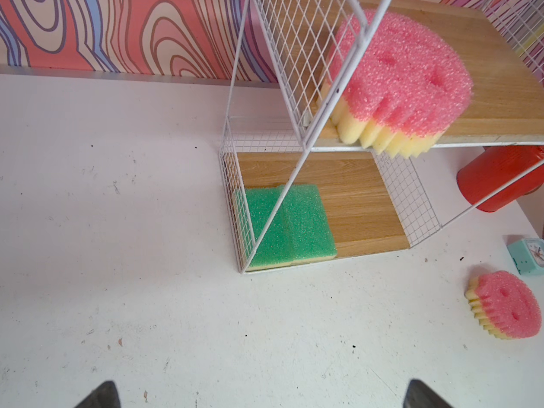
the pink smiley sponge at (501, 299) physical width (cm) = 10.1
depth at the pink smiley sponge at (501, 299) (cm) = 45.2
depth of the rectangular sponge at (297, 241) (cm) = 41.3
